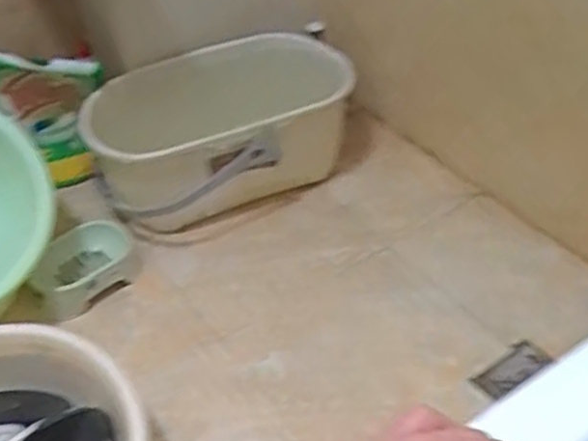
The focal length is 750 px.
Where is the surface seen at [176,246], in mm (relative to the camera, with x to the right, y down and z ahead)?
(-177, 39, 1116)

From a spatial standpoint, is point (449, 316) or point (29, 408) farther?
point (449, 316)

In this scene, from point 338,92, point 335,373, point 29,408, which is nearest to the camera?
point 29,408

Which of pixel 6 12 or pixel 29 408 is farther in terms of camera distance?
pixel 6 12

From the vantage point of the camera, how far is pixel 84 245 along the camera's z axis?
3.555ft

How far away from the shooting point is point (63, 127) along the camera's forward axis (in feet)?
3.945

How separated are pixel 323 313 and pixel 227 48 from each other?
1.382 feet

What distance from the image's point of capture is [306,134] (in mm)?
1079

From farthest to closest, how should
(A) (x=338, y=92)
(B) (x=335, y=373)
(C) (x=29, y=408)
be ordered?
(A) (x=338, y=92)
(B) (x=335, y=373)
(C) (x=29, y=408)

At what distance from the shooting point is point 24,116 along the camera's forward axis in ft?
3.876

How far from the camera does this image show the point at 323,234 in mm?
1120

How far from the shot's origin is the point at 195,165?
1.026m

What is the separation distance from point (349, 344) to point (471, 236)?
0.247m

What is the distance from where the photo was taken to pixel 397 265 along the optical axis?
1076 mm

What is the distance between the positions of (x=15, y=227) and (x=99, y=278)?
0.162m

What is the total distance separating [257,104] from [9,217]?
0.408 meters

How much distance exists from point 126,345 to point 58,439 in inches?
9.75

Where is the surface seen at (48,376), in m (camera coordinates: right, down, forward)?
(-0.290, 0.185, 0.867)

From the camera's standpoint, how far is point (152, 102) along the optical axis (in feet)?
3.794

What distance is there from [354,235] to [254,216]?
0.511 ft

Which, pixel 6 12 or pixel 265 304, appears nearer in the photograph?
pixel 265 304

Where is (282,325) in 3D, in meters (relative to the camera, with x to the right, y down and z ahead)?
(-0.016, 0.143, 1.018)

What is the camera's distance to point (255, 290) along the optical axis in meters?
1.068
